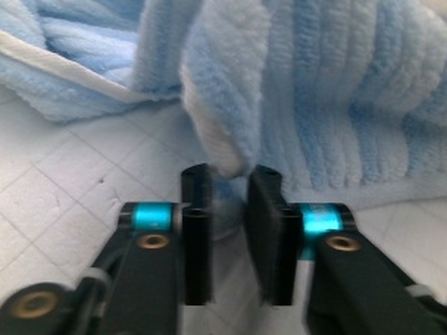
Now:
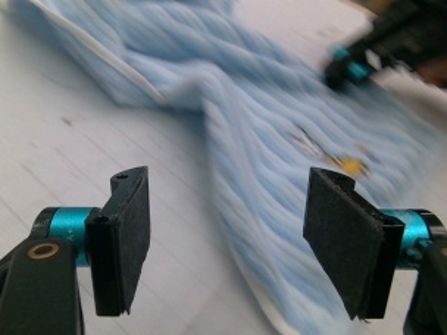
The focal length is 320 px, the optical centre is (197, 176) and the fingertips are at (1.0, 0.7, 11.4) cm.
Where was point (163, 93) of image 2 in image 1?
[123, 80]
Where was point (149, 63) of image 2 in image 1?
[95, 37]
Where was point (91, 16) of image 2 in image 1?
out of view
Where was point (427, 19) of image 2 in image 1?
out of view
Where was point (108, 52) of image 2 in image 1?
[4, 36]
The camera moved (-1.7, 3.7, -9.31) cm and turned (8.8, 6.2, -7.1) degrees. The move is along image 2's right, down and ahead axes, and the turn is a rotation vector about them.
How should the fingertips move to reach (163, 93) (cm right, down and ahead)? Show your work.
Match in image 1: (123, 80)
Lens distortion: small
With the camera's turn undone = (123, 80) rotated by (-8.8, -6.2, 7.1) degrees = (98, 119)
Disparity in x = 98 - 163 = -65 px
Pixels from centre = 98 - 197 = -99 px
Depth = (focal length * move right - pixels from centre * move ahead) / disparity = (320 * (-1.7) - (-99) * (-9.31)) / (-65) = (-544 - 921.69) / (-65) = -1465.69 / (-65) = 22.5 cm
Right of the camera = (x - centre x) * depth / focal length = (163 - 197) * 22.5 / 320 = -2.4 cm
Down from the camera = (y - centre y) * depth / focal length = (93 - 176) * 22.5 / 320 = -5.8 cm
From the fingertips = (right, down, depth) - fingertips = (-2.4, -5.8, 22.5) - (1.0, 0.7, 11.4) = (-3.4, -6.5, 11.1) cm
Between the fingers? no
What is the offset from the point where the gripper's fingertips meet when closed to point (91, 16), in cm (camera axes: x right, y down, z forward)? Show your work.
Match in image 1: out of view, so can't triangulate
Estimated depth: about 22.5 cm
Right of the camera = (x - centre x) * depth / focal length = (91 - 197) * 22.5 / 320 = -7.5 cm
Down from the camera = (y - centre y) * depth / focal length = (16 - 176) * 22.5 / 320 = -11.2 cm
From the fingertips = (right, down, depth) - fingertips = (-7.5, -11.2, 22.5) - (1.0, 0.7, 11.4) = (-8.5, -11.9, 11.1) cm
Between the fingers? no
